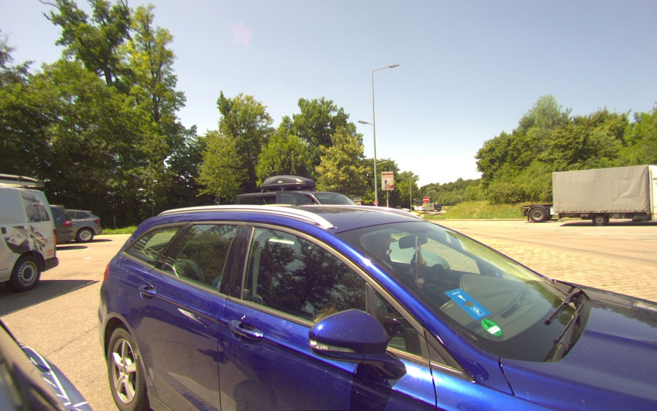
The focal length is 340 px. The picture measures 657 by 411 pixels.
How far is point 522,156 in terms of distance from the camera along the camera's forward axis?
4382 cm

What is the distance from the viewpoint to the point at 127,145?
28655 millimetres

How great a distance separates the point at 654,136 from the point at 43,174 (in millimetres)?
52021

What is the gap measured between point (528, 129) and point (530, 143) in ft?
11.5

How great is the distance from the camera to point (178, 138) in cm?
4290

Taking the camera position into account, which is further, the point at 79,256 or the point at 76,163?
the point at 76,163

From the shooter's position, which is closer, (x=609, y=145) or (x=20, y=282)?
(x=20, y=282)

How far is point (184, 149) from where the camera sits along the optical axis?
1602 inches

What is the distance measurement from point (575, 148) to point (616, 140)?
4875 millimetres

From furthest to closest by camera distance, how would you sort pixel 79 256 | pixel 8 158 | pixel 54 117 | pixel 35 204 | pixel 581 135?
pixel 581 135 → pixel 54 117 → pixel 8 158 → pixel 79 256 → pixel 35 204

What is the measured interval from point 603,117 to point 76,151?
52837 mm

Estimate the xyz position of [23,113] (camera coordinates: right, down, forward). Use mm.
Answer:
(-21830, -6380, 24838)

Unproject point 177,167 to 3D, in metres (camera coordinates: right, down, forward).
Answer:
(-16.49, -4.07, 38.56)

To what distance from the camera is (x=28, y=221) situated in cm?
648

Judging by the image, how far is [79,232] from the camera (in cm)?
1582

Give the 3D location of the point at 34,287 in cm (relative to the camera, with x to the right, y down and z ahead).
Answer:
(-563, 157, 665)

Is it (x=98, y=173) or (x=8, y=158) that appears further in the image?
(x=98, y=173)

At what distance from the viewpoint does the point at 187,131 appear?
4343 centimetres

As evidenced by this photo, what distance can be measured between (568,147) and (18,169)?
1883 inches

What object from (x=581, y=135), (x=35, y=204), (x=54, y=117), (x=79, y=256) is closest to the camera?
(x=35, y=204)

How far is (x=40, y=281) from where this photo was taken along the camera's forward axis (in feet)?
23.0

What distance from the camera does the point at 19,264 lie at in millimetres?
6184

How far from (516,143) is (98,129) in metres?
47.2
